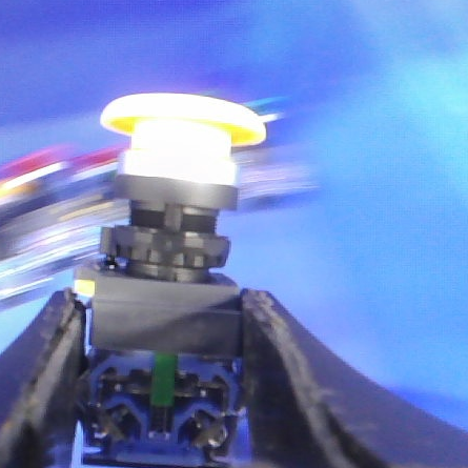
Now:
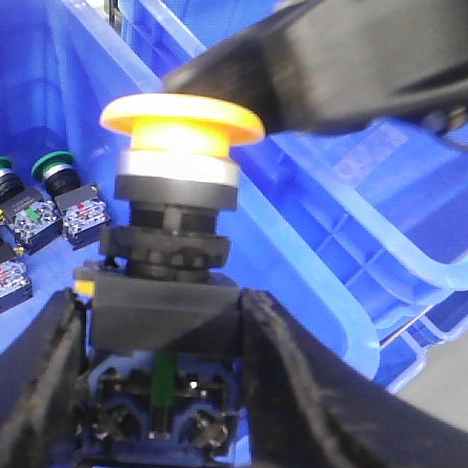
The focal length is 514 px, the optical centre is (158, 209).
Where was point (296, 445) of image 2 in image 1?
on the gripper
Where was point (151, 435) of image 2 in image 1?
moved
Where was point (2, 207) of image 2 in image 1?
hidden
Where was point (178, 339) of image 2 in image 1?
moved
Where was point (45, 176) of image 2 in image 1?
hidden
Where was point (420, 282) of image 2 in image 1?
out of view
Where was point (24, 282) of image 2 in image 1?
hidden
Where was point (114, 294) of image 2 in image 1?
moved
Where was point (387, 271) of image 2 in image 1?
out of view
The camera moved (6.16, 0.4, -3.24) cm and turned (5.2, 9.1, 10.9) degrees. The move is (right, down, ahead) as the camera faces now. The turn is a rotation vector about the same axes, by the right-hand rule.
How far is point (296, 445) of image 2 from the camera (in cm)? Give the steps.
Match in image 1: it moves with the camera, so can't triangulate
Depth by eye ~ 7.7 cm
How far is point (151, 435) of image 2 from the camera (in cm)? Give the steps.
Match in image 1: it moved, so can't triangulate
Depth by eye ~ 10.7 cm
